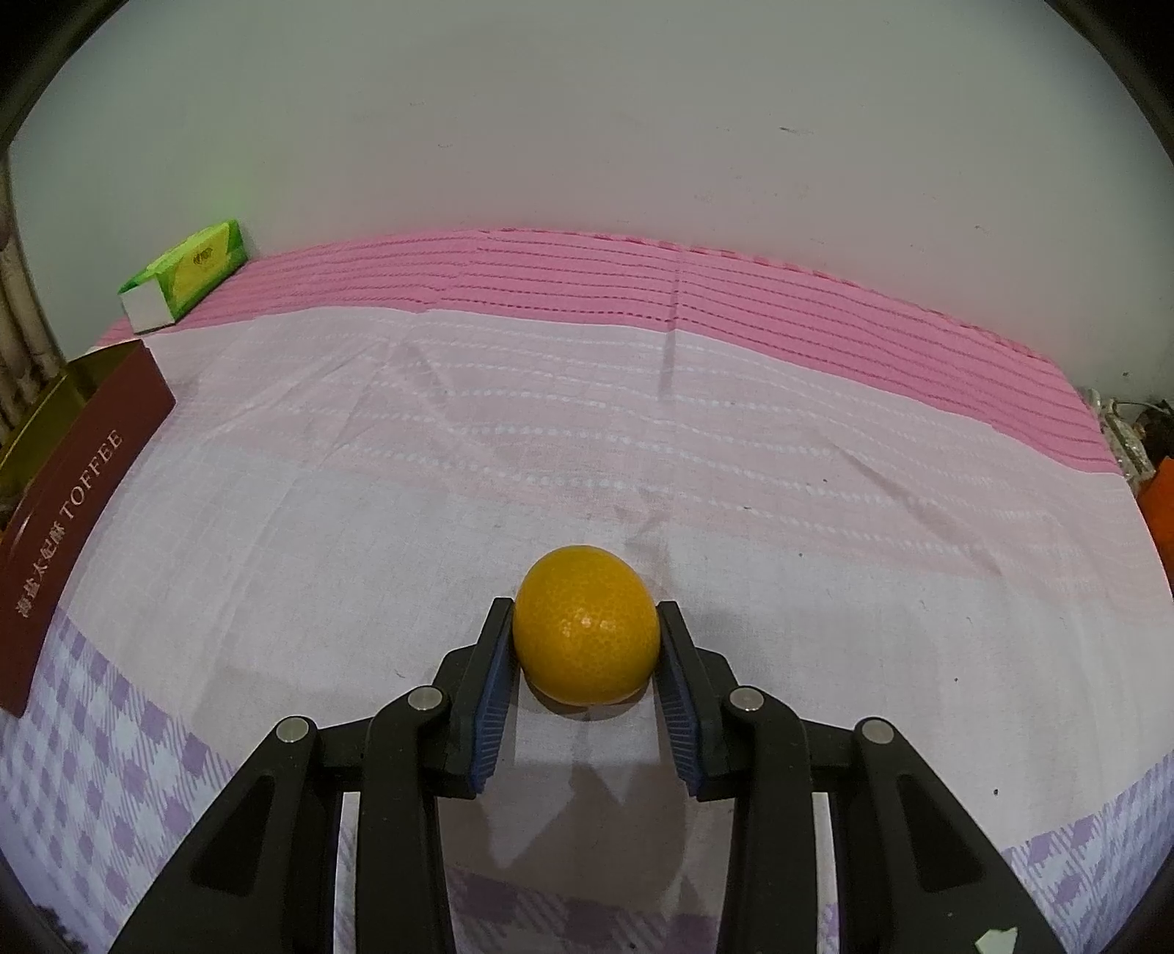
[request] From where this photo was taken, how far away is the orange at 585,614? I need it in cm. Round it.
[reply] Somewhere near 10 cm.
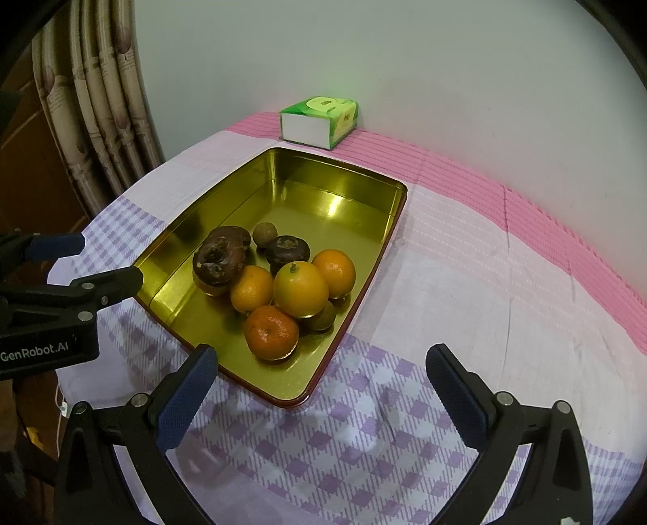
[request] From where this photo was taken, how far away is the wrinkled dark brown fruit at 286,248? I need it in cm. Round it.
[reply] Somewhere near 21 cm.
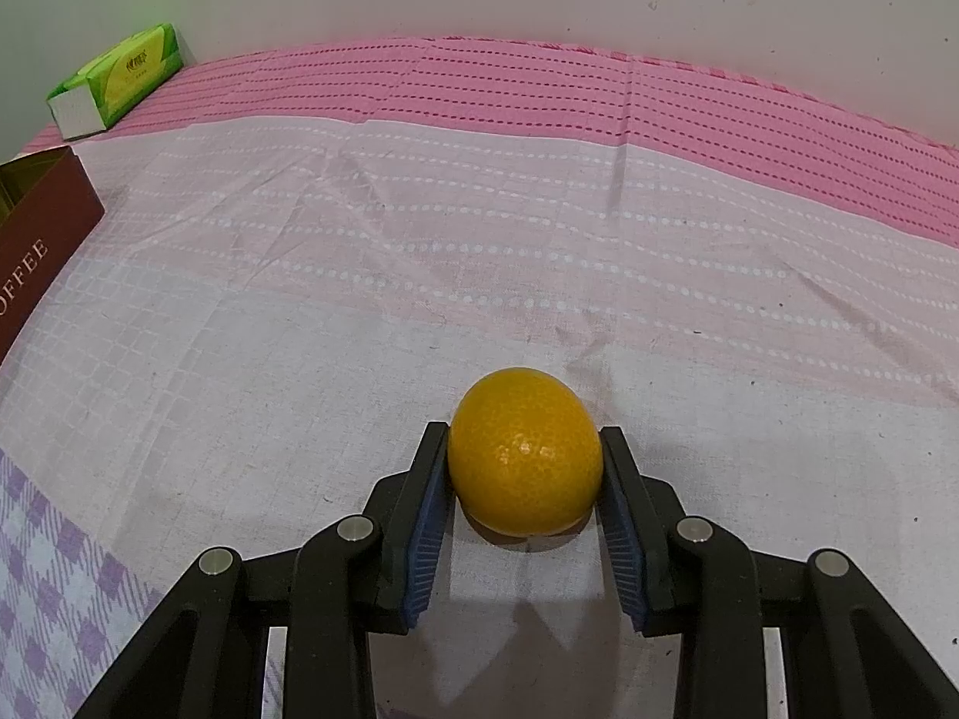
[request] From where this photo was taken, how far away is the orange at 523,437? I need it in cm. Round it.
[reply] Somewhere near 10 cm.
